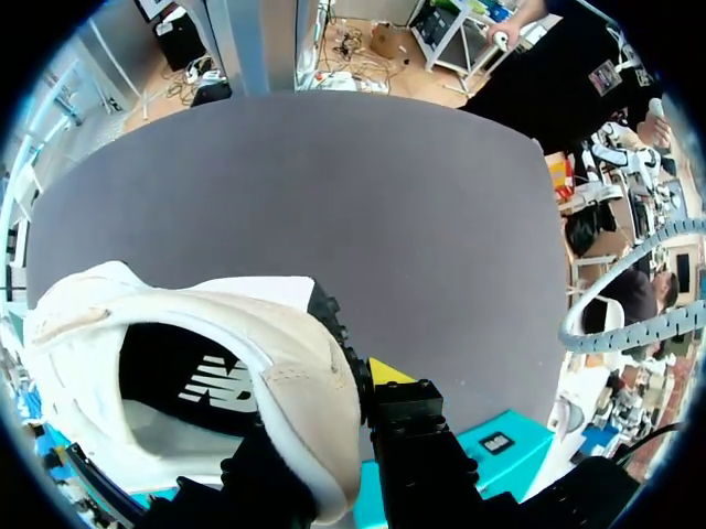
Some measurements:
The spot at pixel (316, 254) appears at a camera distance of 305 millimeters.
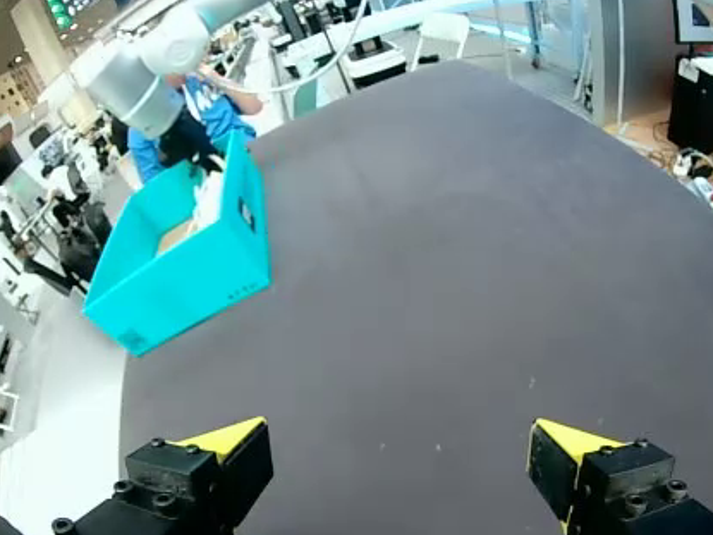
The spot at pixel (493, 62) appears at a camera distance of 2863 millimeters.
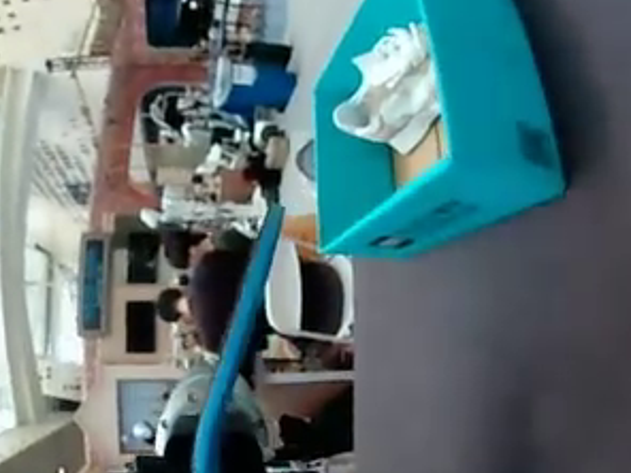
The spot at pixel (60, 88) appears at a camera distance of 5831 millimeters.
